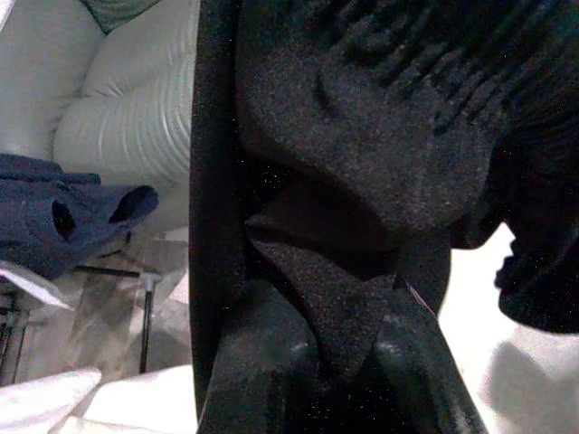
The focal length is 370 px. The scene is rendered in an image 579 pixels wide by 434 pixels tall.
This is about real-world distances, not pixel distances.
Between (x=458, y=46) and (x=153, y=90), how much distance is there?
28.30 inches

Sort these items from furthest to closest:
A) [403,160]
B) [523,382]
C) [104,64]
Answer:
[104,64] > [523,382] > [403,160]

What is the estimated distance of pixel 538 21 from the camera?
61 mm

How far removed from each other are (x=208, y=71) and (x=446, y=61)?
0.135 feet

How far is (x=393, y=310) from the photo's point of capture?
0.06 metres

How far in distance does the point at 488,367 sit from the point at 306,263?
2.387ft

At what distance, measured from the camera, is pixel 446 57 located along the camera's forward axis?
2.40 inches

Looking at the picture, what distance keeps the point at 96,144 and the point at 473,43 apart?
2.492 ft

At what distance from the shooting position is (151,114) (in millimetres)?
653

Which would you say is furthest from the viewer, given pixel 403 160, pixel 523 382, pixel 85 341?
pixel 85 341

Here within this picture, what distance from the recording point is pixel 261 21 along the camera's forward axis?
0.06 meters

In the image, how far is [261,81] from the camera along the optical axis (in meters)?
0.06

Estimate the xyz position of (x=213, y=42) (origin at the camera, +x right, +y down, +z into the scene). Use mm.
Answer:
(-14, -30, 63)

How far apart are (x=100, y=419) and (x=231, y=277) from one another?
67.7cm

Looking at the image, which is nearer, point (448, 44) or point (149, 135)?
point (448, 44)

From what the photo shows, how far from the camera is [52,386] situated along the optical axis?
0.56 meters

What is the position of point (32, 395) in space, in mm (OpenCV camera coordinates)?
(-383, 261, 532)

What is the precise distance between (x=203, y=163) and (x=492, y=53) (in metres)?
0.06

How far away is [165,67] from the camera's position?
73.2cm

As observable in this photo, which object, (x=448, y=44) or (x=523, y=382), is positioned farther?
(x=523, y=382)

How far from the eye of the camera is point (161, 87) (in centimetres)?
67.3

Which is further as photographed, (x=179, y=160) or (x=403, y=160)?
(x=179, y=160)

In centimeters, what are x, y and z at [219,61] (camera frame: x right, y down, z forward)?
(-1.3, -2.7, 6.4)
